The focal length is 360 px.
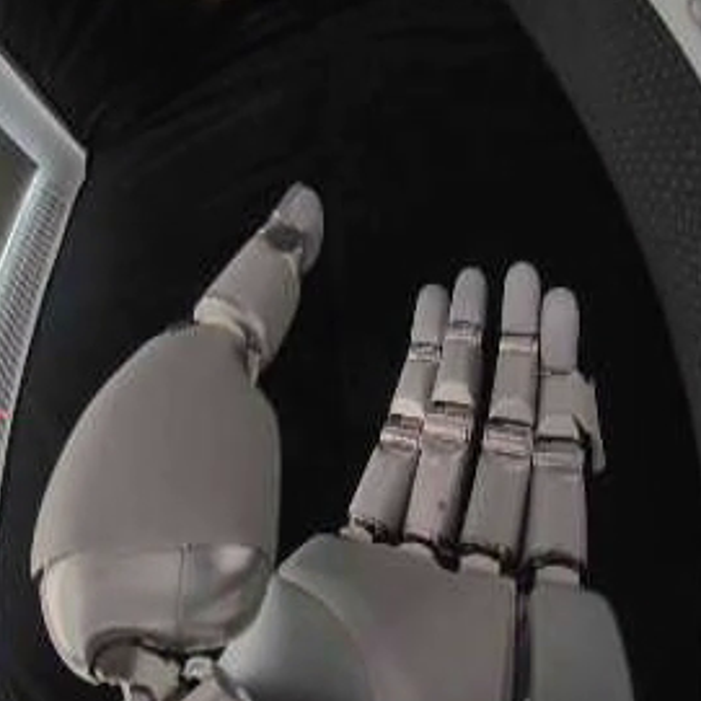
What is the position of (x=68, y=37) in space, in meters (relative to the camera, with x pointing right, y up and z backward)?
(-1.222, 1.101, -0.996)

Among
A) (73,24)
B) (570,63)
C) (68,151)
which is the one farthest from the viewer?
(68,151)

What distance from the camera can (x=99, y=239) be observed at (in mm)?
1204

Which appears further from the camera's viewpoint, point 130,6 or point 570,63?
point 130,6

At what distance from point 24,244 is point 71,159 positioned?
1.525ft

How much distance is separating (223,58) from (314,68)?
512 mm

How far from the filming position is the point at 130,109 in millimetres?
1402

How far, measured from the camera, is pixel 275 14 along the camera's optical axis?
1.097m

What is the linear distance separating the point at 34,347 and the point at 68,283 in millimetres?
339

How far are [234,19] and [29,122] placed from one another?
1.170m

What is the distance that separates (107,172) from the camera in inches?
52.93

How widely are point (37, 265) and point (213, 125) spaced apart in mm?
1128

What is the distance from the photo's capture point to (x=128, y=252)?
1.075 m

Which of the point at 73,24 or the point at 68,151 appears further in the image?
the point at 68,151

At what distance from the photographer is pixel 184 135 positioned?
1.116 metres

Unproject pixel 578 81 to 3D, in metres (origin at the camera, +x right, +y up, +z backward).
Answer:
(0.260, 0.239, -0.308)

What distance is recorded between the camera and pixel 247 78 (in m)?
1.050

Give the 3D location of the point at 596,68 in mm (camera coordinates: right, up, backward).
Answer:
(251, 224, -264)

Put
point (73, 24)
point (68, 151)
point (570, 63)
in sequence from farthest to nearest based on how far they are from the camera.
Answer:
point (68, 151)
point (73, 24)
point (570, 63)

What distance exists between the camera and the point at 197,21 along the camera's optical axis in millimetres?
1115

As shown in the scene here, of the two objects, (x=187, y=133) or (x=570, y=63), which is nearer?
(x=570, y=63)

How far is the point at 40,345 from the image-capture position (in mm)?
1239

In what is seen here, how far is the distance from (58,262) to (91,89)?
2.331 feet
